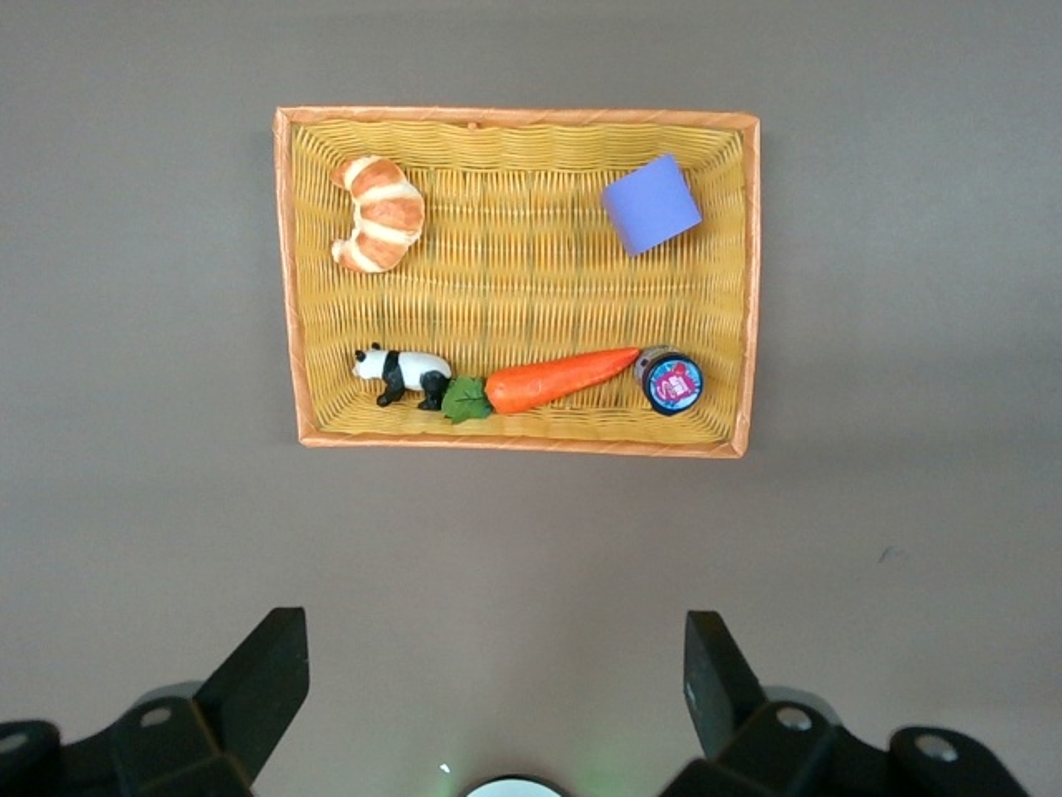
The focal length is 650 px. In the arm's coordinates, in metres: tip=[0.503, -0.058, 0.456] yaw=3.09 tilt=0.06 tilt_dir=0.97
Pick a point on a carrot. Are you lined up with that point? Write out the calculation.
Carrot: pixel (518, 389)
Spot straight below the gripper: (541, 406)
Gap right in the image ~ -0.021 m
Gap up in the image ~ 0.017 m
Image right, in the arm's axes = (cos(yaw), sin(yaw)) = (cos(3.09), sin(3.09)) = (-0.999, 0.052)
Image up, in the arm's axes = (-sin(yaw), cos(yaw)) = (-0.052, -0.999)
Move = gap right * image right + gap up * image up = -0.021 * (-0.999, 0.052) + 0.017 * (-0.052, -0.999) = (0.020, -0.018) m
Target = tip + move = (0.503, -0.058) + (0.020, -0.018) = (0.523, -0.076) m
Length of the move = sqrt(0.020**2 + (-0.018)**2) = 0.027 m
Lined up (within 0.02 m)? 0.027 >= 0.02, so no
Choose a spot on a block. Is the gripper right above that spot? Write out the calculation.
Block: pixel (651, 206)
Spot straight below the gripper: (541, 406)
Gap right in the image ~ 0.092 m
Gap up in the image ~ 0.169 m
Image right, in the arm's axes = (cos(yaw), sin(yaw)) = (cos(3.09), sin(3.09)) = (-0.999, 0.052)
Image up, in the arm's axes = (-sin(yaw), cos(yaw)) = (-0.052, -0.999)
Move = gap right * image right + gap up * image up = 0.092 * (-0.999, 0.052) + 0.169 * (-0.052, -0.999) = (-0.101, -0.164) m
Target = tip + move = (0.503, -0.058) + (-0.101, -0.164) = (0.402, -0.222) m
Length of the move = sqrt((-0.101)**2 + (-0.164)**2) = 0.193 m
Lined up (within 0.02 m)? 0.193 >= 0.02, so no
